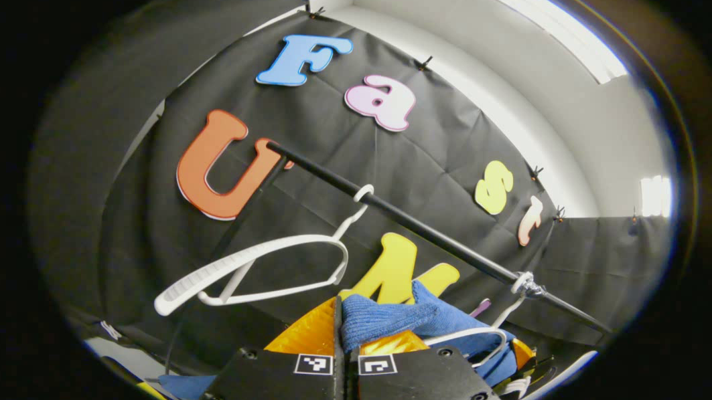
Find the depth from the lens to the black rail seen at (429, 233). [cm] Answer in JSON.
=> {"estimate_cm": 21.0}
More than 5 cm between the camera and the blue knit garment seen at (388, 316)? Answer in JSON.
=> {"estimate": true}
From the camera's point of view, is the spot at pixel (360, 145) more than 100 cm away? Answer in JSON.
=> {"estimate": false}
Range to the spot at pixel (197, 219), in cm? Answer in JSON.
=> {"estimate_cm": 43.7}
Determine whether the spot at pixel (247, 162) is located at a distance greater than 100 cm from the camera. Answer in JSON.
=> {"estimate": false}
